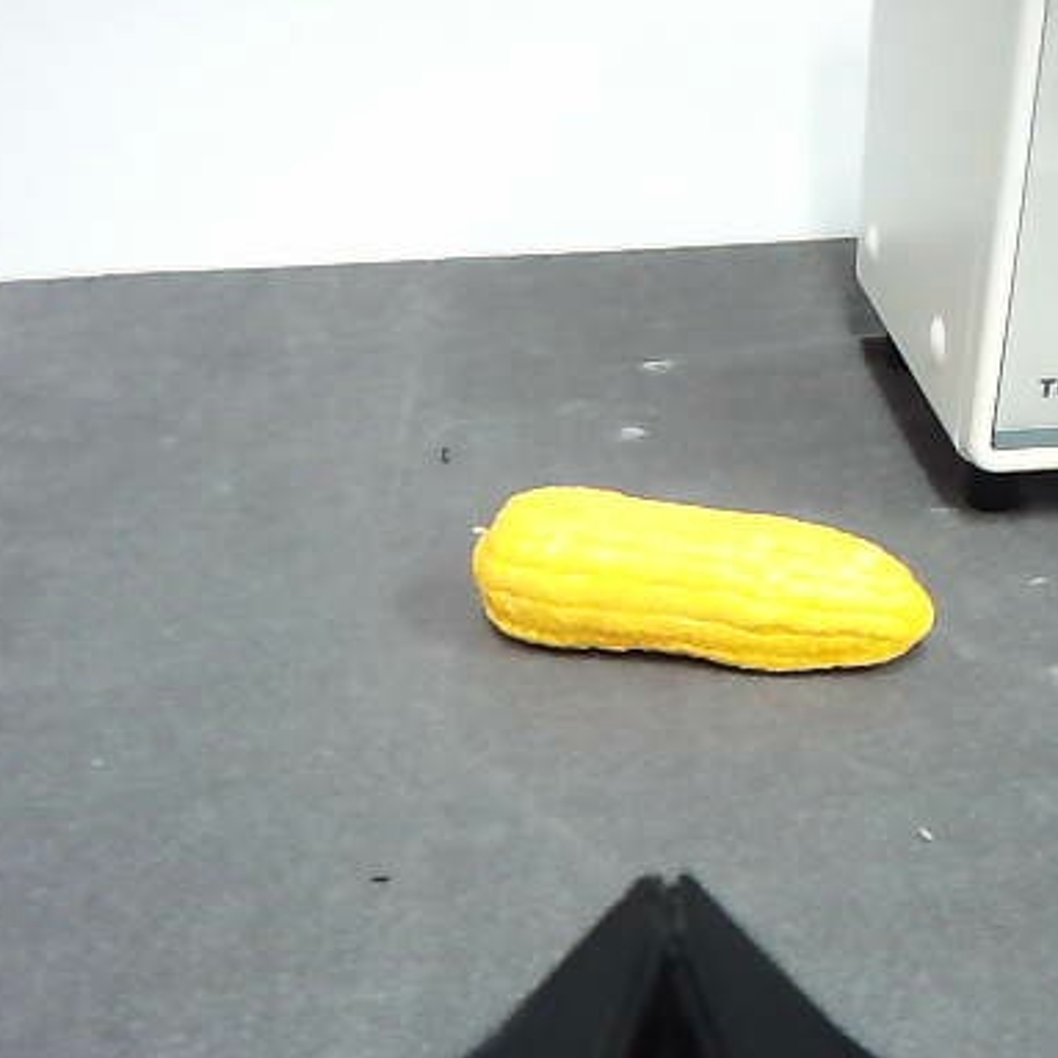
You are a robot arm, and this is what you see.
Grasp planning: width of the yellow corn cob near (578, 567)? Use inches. Probably around 1.7 inches.
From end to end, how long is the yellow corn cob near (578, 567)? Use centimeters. 13.4 centimeters or so.
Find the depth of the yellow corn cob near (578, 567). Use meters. Looks like 0.355 meters.
